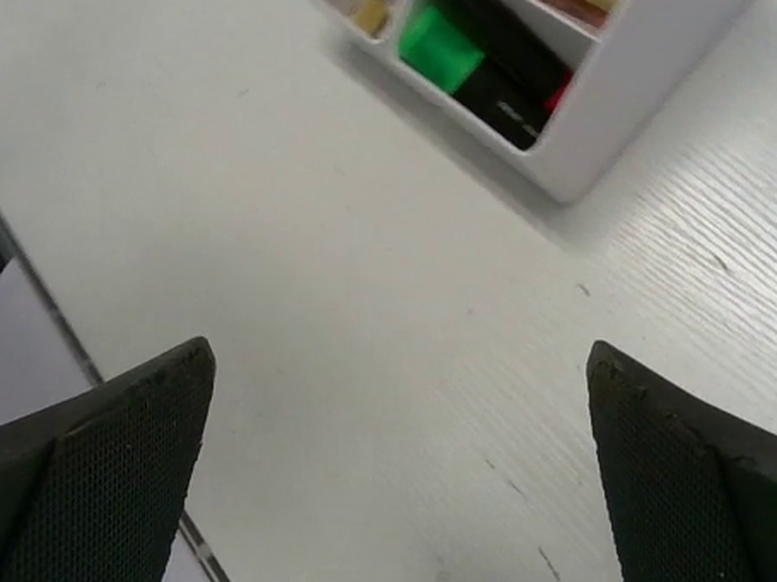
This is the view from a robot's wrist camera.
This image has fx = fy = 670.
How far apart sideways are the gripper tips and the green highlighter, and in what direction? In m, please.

0.009 m right

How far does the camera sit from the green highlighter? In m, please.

0.300 m

